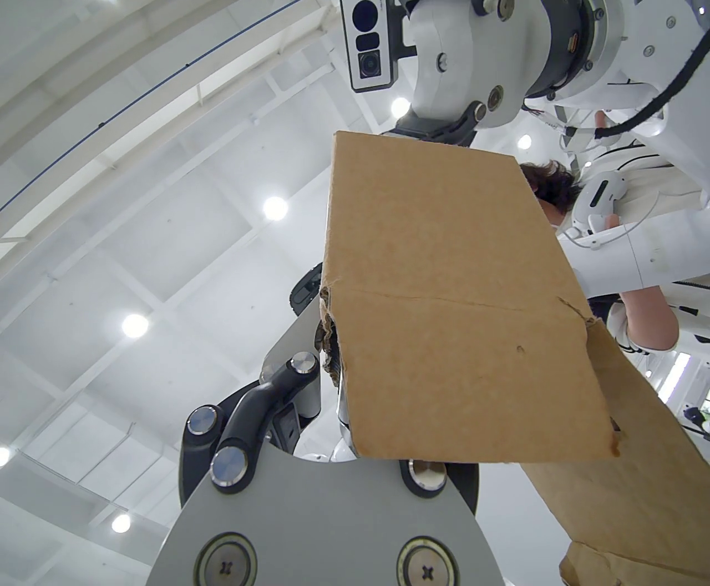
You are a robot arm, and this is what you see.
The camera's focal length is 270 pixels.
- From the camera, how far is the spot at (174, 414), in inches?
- Approx. 141.7 in
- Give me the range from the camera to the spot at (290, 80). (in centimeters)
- Approx. 279.6 cm
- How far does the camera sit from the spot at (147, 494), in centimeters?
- Approx. 374.7 cm
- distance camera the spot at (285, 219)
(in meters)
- Approx. 3.226 m
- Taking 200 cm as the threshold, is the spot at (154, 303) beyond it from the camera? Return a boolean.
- True
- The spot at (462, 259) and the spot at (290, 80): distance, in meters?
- Approx. 3.536 m
